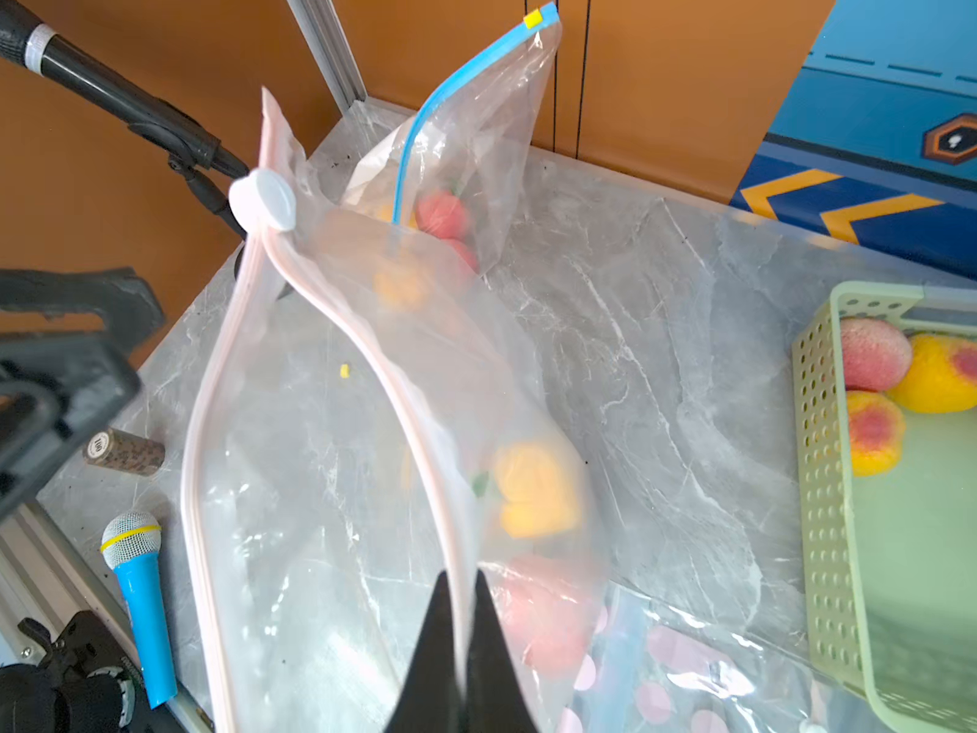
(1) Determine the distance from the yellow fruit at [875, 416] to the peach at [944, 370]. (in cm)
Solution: 7.4
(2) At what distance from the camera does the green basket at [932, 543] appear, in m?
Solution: 0.335
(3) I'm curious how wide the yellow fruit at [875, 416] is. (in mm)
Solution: 41
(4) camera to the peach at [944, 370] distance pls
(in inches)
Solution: 13.1
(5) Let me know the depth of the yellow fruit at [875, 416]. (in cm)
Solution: 32.3
